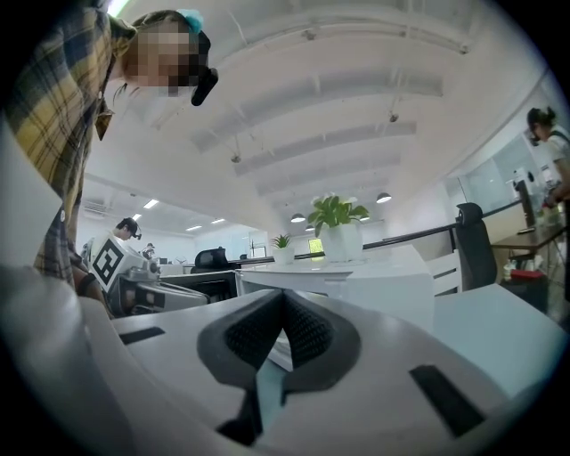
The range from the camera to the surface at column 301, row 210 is 6.2 m.
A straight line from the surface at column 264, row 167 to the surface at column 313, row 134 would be 1.7 m long.
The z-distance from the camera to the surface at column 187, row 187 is 2.5 m.
